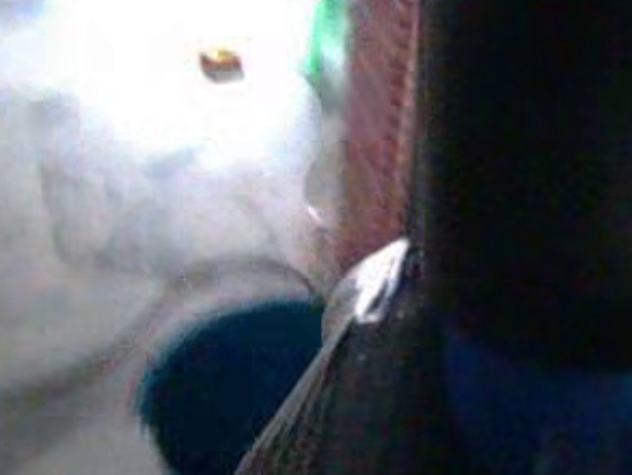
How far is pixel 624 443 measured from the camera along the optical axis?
0.06m

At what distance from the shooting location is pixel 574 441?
61 mm

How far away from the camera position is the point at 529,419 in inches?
2.44

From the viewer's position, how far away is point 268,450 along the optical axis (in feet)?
0.22

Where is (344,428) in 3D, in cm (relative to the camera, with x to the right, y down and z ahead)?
(0.2, 1.4, 6.3)

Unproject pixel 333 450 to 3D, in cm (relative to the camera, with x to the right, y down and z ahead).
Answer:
(0.1, 1.5, 6.2)

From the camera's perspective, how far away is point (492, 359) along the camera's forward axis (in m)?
0.06

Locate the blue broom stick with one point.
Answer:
[576,450]

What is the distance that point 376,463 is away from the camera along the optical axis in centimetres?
6.1

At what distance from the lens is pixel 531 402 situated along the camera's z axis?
0.06 metres

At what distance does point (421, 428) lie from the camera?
0.06m
